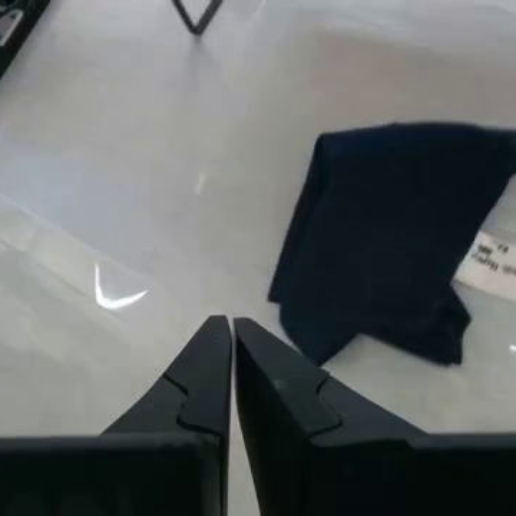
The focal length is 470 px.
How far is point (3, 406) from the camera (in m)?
0.421
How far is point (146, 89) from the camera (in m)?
0.469
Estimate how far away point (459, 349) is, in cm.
28.0
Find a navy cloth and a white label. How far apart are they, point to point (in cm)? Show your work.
Navy cloth: at (407, 179), depth ≈ 29.6 cm
White label: at (496, 267), depth ≈ 29.4 cm
Difference across the image ≈ 7.9 cm
Depth difference = 29.6 − 29.4 = 0.2 cm
Straight-line distance = √(difference across the image² + depth difference²) = √(7.9² + 0.2²) = 7.9 cm
